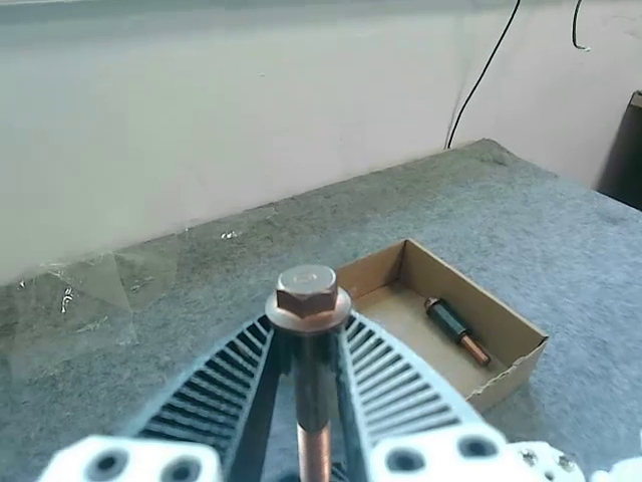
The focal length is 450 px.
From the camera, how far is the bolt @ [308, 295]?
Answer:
About 11.1cm.
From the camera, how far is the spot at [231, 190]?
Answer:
About 53.9cm.
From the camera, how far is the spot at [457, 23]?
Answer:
About 60.7cm.
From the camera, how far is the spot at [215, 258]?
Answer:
About 48.3cm.
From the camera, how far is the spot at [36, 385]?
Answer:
About 35.0cm.
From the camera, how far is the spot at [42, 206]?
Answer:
About 43.0cm.
